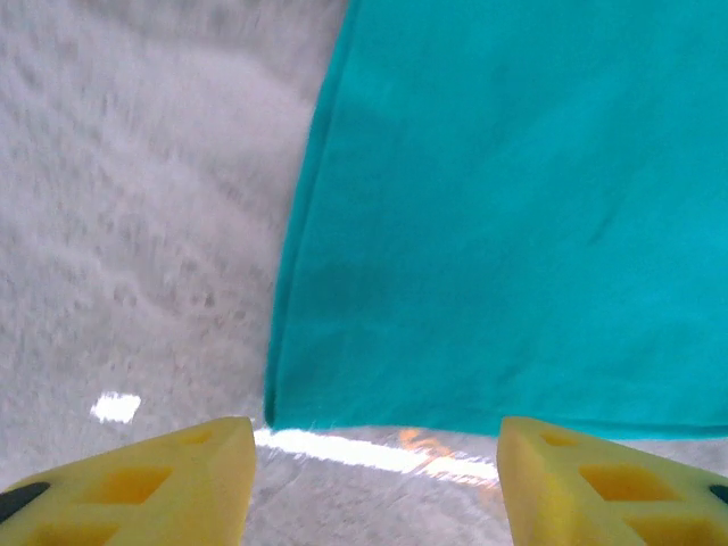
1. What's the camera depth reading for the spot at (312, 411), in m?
Around 0.126 m
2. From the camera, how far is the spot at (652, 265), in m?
Around 0.135 m
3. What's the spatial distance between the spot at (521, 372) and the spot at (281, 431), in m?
Around 0.073 m
